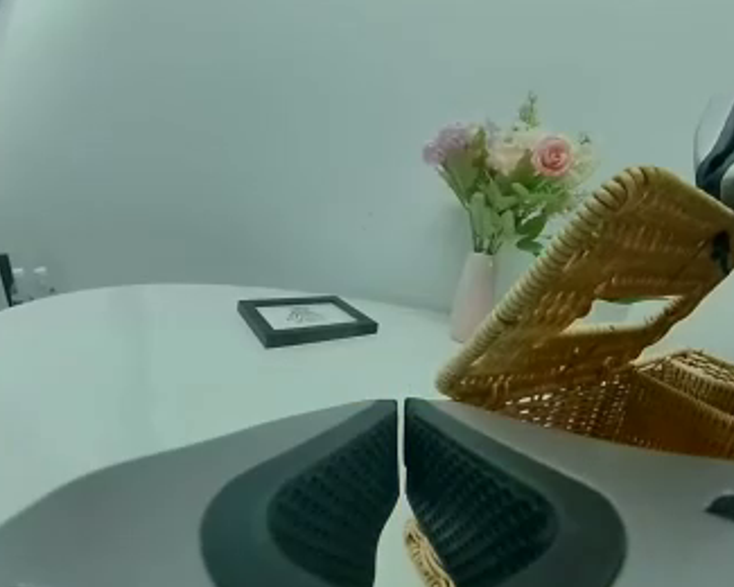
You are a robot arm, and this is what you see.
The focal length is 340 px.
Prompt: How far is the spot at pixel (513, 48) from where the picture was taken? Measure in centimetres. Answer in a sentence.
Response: From the viewpoint of this photo, the spot at pixel (513, 48) is 46.0 cm away.

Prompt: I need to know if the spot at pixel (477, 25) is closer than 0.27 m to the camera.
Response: Nope.

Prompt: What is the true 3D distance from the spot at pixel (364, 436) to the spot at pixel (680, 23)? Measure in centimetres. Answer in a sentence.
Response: The spot at pixel (364, 436) and the spot at pixel (680, 23) sit about 79.9 cm from each other.

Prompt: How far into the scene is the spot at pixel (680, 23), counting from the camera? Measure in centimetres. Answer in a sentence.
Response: The distance from the camera to the spot at pixel (680, 23) is 34.4 cm.

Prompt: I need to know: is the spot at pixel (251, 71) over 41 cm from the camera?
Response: Yep.

